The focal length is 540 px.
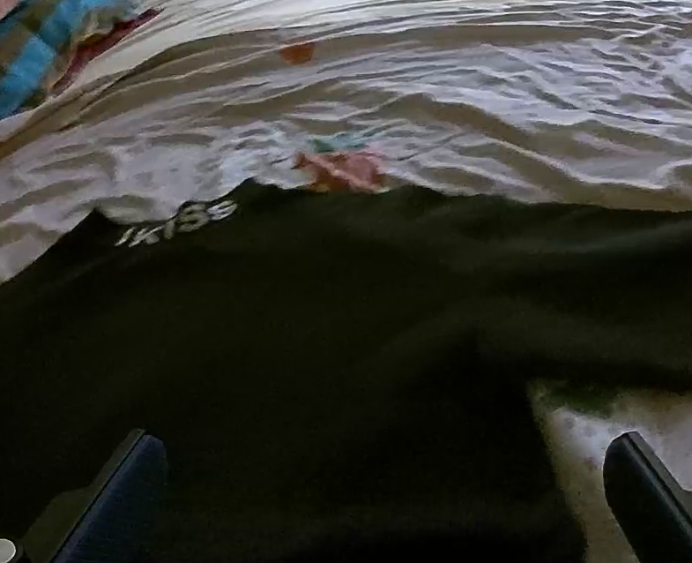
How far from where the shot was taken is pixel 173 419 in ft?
0.825

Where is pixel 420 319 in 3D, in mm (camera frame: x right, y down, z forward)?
(36, 19, 260)

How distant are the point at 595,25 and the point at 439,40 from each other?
0.180 m

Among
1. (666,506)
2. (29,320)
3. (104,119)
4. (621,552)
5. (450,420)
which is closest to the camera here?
(666,506)

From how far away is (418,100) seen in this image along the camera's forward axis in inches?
17.34

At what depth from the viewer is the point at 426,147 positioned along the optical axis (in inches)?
15.66

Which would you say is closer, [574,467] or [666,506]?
[666,506]

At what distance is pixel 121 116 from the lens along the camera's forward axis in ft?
1.915

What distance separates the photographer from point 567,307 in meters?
0.247

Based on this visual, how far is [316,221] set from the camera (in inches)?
13.61

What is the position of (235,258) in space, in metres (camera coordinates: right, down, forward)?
(-0.069, -0.014, 0.336)

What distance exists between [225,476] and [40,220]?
1.199 ft

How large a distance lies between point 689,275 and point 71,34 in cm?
94.2

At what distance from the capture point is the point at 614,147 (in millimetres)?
337

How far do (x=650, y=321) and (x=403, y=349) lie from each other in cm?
12.0

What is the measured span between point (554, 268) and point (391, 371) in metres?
0.102

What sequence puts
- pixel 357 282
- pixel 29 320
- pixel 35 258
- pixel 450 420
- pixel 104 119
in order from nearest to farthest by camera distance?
pixel 450 420, pixel 357 282, pixel 29 320, pixel 35 258, pixel 104 119

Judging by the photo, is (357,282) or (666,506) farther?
(357,282)

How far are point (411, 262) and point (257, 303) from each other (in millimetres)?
88

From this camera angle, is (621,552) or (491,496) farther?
(491,496)

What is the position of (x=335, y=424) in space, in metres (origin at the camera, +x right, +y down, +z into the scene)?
(-0.005, 0.062, 0.231)

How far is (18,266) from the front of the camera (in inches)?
16.35

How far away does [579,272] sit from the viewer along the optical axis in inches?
10.33
